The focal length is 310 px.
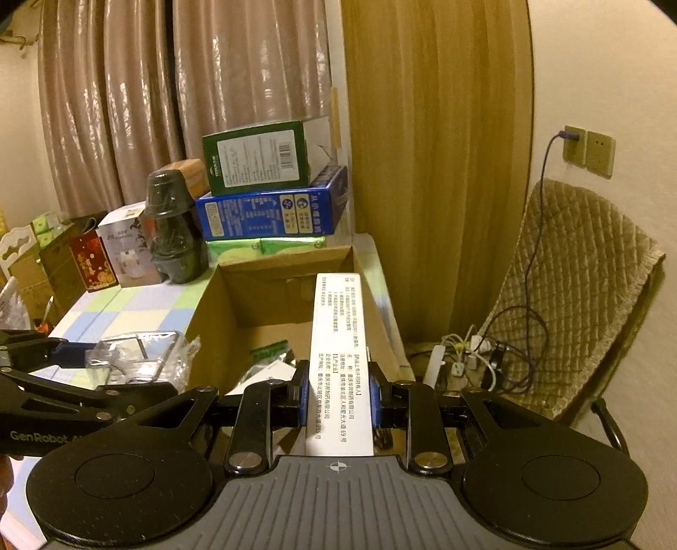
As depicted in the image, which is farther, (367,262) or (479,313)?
(479,313)

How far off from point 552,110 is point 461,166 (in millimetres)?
306

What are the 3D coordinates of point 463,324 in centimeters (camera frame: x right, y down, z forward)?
(42.9, 10.5, 101.1)

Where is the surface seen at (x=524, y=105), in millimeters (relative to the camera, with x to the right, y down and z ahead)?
(500, -499, 625)

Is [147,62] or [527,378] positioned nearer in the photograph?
[527,378]

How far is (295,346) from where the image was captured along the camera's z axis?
487mm

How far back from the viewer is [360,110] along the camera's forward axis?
650 mm

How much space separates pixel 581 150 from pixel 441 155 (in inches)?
14.00

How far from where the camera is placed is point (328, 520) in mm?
42

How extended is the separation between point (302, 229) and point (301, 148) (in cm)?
15.3

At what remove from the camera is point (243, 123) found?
137.1cm

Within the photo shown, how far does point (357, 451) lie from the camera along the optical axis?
9.8cm

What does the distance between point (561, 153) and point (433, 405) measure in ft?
2.65

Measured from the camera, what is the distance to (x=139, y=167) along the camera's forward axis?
140.9 cm

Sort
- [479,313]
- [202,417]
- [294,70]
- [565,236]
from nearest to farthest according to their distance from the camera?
[202,417], [565,236], [479,313], [294,70]

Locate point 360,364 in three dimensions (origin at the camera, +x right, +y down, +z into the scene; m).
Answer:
(0.010, 0.029, 0.127)

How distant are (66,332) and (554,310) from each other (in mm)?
1137

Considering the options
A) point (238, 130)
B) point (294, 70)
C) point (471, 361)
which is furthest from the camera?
point (294, 70)

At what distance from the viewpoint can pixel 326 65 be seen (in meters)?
1.19

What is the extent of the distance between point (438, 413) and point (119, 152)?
1.92 m

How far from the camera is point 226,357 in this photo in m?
0.44

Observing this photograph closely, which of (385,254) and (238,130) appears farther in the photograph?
(385,254)

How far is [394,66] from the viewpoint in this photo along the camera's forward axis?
1.931 feet
